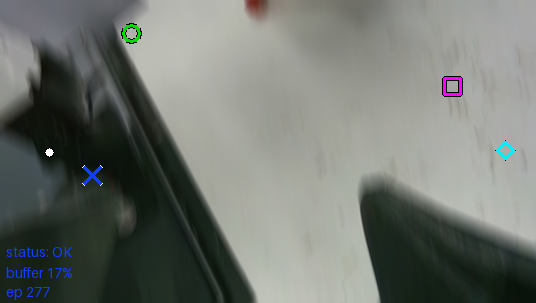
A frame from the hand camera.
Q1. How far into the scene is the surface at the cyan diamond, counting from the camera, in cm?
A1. 33.1

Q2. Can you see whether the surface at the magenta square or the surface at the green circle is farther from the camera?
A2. surface at the green circle

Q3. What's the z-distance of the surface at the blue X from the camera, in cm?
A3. 46.1

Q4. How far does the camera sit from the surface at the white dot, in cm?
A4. 41.4

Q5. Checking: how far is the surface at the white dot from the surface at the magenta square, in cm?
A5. 37.2

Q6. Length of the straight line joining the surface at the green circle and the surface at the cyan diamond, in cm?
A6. 51.4

